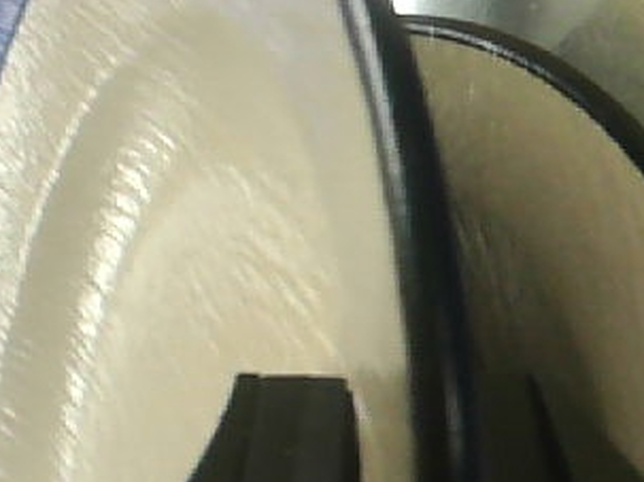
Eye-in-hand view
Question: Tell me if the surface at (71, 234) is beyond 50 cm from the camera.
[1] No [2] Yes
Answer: [1] No

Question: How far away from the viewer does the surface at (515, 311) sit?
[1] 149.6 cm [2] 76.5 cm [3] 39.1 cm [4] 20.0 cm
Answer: [4] 20.0 cm

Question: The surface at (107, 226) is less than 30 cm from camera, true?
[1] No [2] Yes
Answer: [2] Yes

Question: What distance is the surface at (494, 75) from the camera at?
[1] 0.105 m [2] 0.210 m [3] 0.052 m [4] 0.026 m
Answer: [2] 0.210 m

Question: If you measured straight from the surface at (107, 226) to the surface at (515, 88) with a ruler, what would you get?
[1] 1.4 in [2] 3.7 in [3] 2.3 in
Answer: [2] 3.7 in

